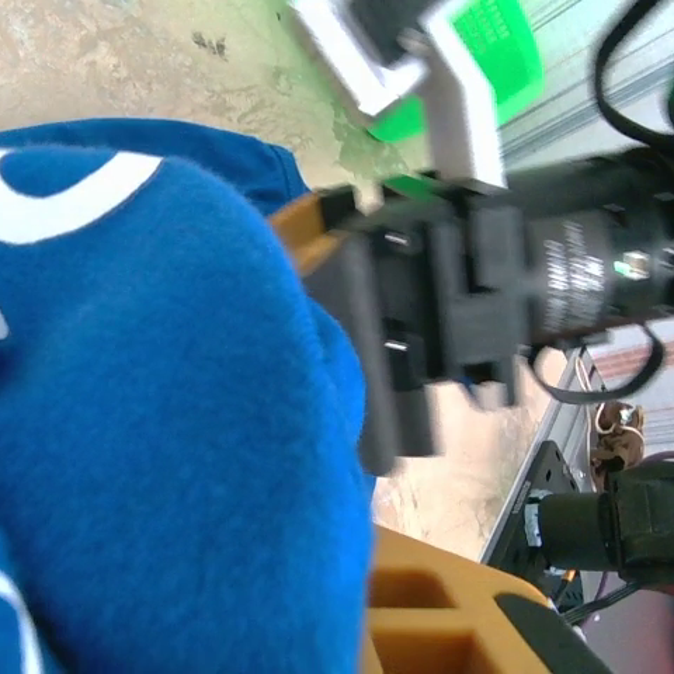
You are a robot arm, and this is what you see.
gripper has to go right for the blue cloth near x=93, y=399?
No.
